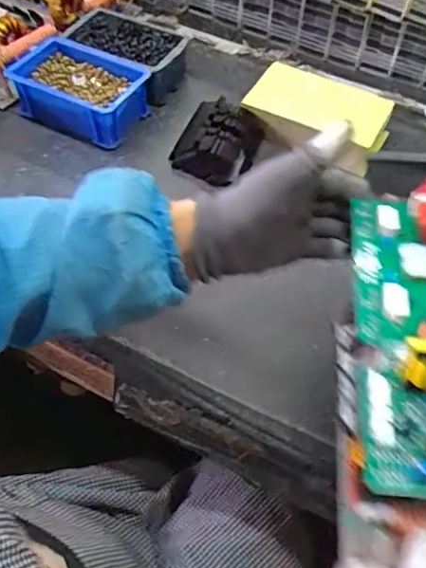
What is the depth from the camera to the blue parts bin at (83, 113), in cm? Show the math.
Edges: (9, 66), (147, 115)
Real span across the line of sight ≈ 17.4 cm
Span in the image = √((147 - 9)² + (115 - 66)²) = 146 px
Focal length ≈ 530 px
Distance = focal length · real span / span in the image = 530 · 17.4 / 146 = 63.2 cm
